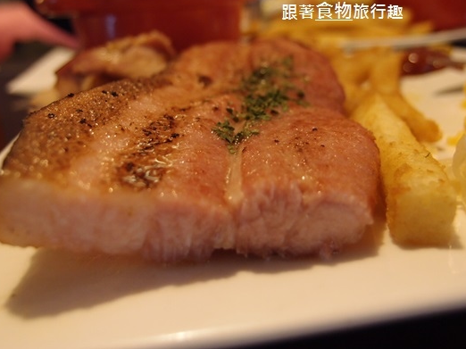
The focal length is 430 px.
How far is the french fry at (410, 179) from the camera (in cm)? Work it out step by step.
Edges: (377, 94), (427, 245)
True span ≈ 5.7 cm
Span in pixels = √((427 − 377)² + (245 − 94)²) = 159 px
Depth = focal length × true span / span in pixels = 430 × 5.7 / 159 = 15.4 cm
